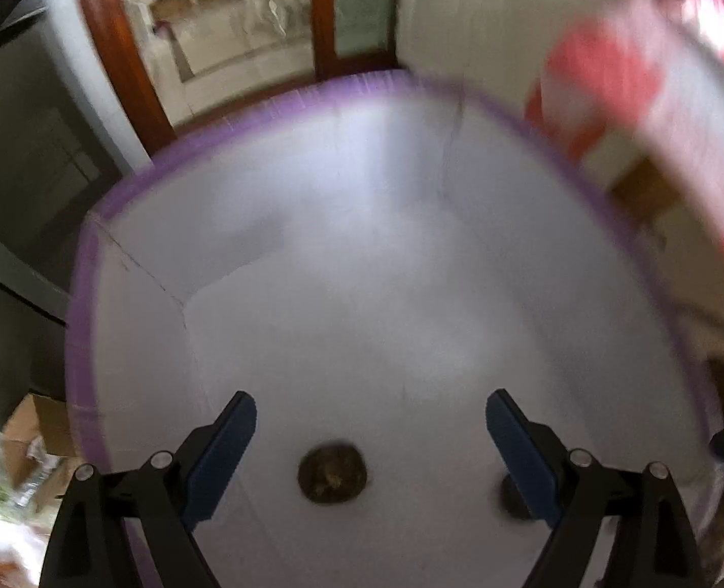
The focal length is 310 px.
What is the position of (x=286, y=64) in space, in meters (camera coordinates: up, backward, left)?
(1.146, -1.211, 0.380)

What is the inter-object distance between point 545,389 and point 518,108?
89.7 cm

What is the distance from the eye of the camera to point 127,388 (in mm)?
116

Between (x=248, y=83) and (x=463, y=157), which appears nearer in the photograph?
(x=463, y=157)

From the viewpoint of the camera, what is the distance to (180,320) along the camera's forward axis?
0.207 metres

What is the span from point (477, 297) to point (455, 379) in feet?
0.211

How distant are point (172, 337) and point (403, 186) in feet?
0.665

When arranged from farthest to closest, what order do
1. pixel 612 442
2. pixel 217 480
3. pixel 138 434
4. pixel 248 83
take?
1. pixel 248 83
2. pixel 612 442
3. pixel 138 434
4. pixel 217 480

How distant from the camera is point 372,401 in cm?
19.0

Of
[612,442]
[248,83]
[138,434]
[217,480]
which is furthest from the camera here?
[248,83]

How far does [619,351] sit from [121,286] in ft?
0.936

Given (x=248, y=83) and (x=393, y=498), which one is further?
(x=248, y=83)

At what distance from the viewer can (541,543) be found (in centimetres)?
14.2

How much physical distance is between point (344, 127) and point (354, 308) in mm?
120

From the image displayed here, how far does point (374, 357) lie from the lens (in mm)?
202

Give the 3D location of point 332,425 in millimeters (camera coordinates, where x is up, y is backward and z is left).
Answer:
(-83, -184, 19)

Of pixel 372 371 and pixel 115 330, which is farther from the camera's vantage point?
pixel 372 371

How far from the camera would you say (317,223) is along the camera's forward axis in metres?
0.227

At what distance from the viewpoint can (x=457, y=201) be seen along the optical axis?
234 mm

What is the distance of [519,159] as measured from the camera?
0.156m

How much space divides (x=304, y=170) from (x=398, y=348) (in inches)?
5.15

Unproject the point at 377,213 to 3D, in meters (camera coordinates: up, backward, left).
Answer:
(0.065, -0.246, -0.012)

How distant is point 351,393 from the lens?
0.192 meters
